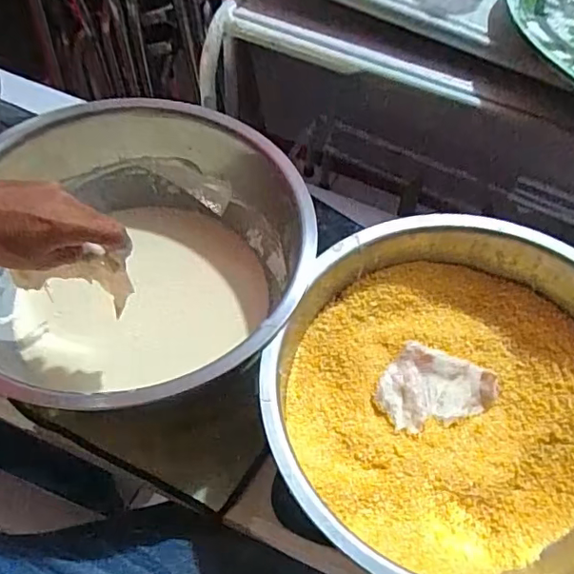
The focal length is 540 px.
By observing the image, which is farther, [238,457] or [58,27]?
[58,27]

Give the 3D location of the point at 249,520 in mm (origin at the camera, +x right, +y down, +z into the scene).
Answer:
(-36, 225, 484)

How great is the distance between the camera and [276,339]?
0.454 meters

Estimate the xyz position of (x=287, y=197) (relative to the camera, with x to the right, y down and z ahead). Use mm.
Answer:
(2, -90, 600)

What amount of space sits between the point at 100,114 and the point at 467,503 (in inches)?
22.02

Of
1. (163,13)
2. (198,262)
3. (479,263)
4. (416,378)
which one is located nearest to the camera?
(416,378)

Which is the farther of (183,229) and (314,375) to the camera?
(183,229)

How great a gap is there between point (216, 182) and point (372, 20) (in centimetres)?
25.9

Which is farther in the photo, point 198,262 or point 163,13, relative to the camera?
point 163,13

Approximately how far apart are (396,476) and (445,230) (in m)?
0.249

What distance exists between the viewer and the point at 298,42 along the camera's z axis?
700 mm

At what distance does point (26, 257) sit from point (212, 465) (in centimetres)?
24.8

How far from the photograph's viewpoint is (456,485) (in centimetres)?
45.6

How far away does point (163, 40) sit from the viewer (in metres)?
1.041

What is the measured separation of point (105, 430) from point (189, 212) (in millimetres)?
295

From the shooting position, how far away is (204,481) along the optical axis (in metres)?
0.503

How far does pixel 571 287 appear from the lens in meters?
0.529

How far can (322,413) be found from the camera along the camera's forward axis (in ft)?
1.614

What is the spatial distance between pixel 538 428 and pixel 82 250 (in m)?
0.456

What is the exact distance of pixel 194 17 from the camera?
1.042m

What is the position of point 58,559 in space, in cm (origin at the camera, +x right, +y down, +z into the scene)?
(-20.7, 24.7, 45.3)

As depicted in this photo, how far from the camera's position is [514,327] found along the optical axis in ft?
1.819

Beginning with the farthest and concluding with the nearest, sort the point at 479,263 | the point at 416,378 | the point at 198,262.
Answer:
the point at 198,262 > the point at 479,263 > the point at 416,378
